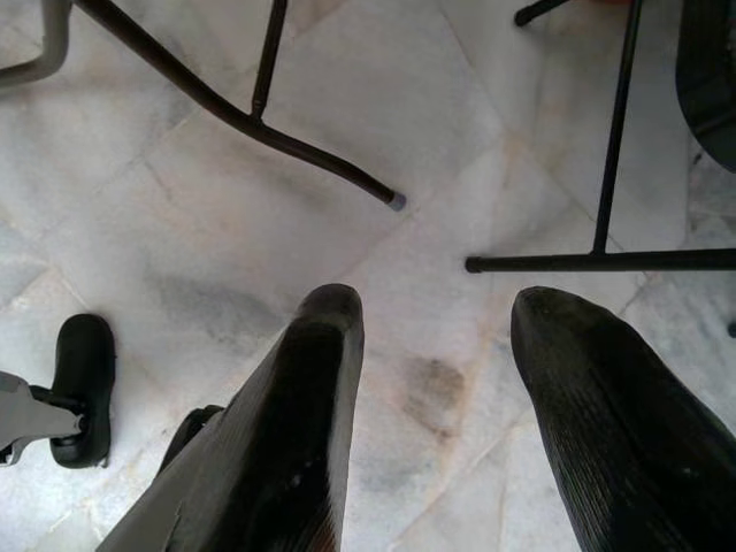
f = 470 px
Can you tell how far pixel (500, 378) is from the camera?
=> 26.1 inches
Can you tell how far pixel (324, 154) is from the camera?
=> 22.5 inches
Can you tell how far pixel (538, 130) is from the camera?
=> 28.1 inches
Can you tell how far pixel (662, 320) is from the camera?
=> 27.2 inches
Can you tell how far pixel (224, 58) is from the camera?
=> 26.8 inches
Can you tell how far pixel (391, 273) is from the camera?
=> 26.2 inches
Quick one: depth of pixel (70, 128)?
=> 25.6 inches
